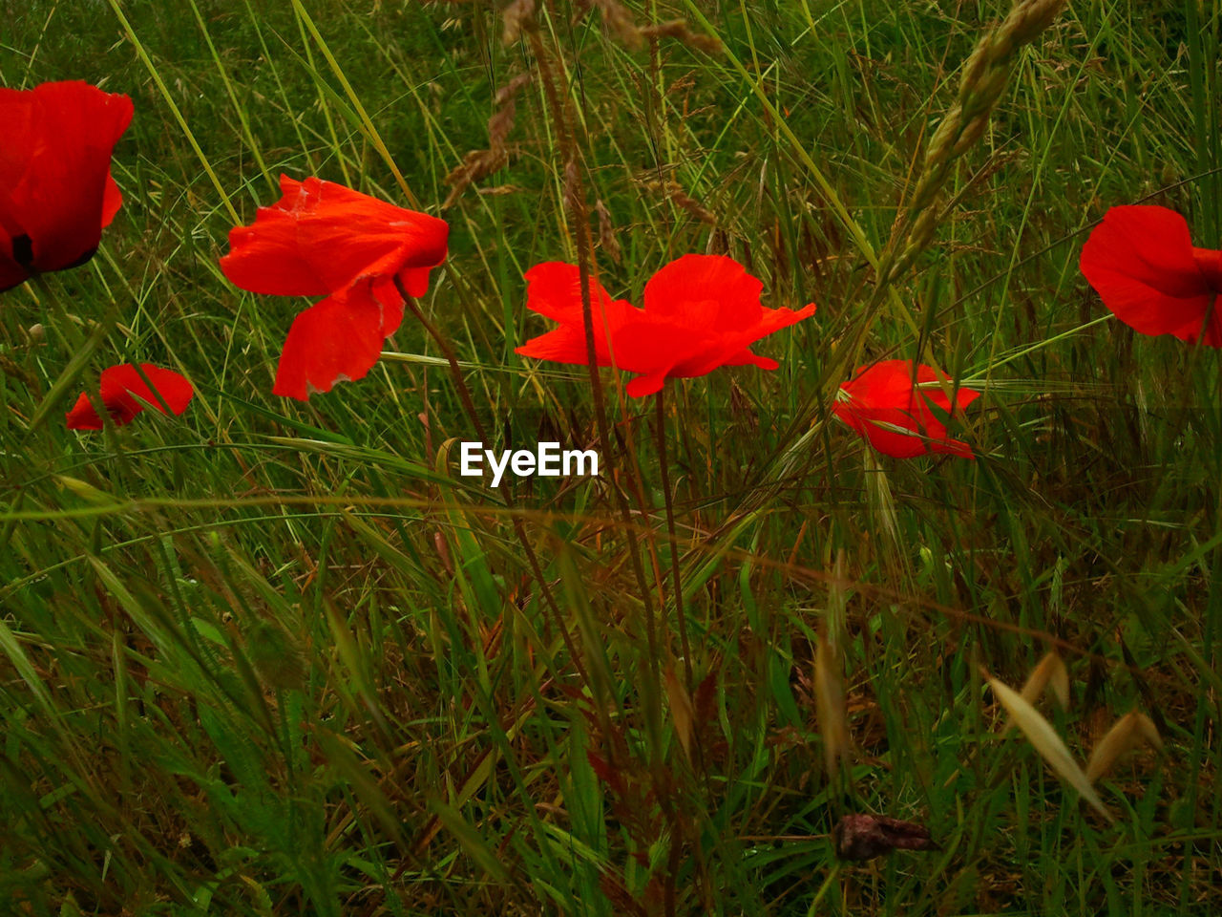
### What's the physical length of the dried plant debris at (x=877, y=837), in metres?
0.026 m

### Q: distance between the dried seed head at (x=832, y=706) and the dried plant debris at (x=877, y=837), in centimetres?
5.4 cm

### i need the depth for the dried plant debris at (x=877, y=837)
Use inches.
14.8 in

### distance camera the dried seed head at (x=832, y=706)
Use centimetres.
33.8 cm

